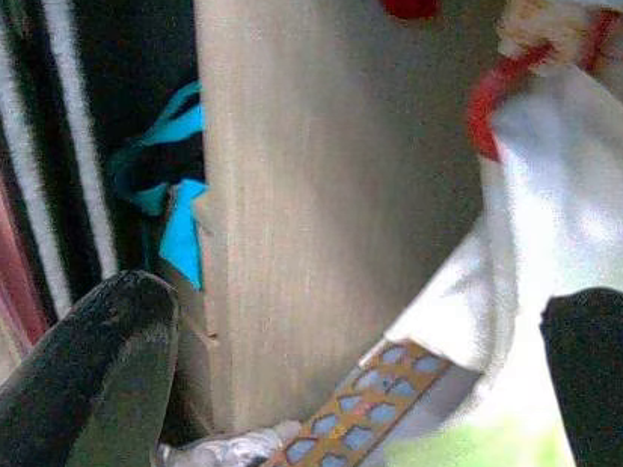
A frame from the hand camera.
Question: Which is farther from the spot the photo was taken from, the spot at <208, 107> or the spot at <12, 36>? Reply in plain English.
Answer: Of the spot at <208, 107> and the spot at <12, 36>, the one sitting further away is the spot at <208, 107>.

Question: Which has the larger distance to the camera, the spot at <359, 348> or the spot at <350, 101>? Reply in plain English.
Answer: Between the spot at <359, 348> and the spot at <350, 101>, the one lying at greater depth is the spot at <359, 348>.

Question: how far the spot at <364, 71> from the spot at <350, 101>
Reply in plain English.
Answer: Straight-line distance, the spot at <364, 71> to the spot at <350, 101>: 2.5 cm.

Question: Estimate how far from the lens the spot at <15, 18> is. Reply in plain English.
Answer: The camera sees the spot at <15, 18> at a depth of 33.4 cm.

Question: Estimate the distance between the camera and the spot at <364, 71>. Reply in plain English.
Answer: The distance between the lens and the spot at <364, 71> is 49.9 cm.

Question: Determine whether the spot at <190, 345> is positioned at a distance of less than 80 cm from the camera.
Answer: Yes

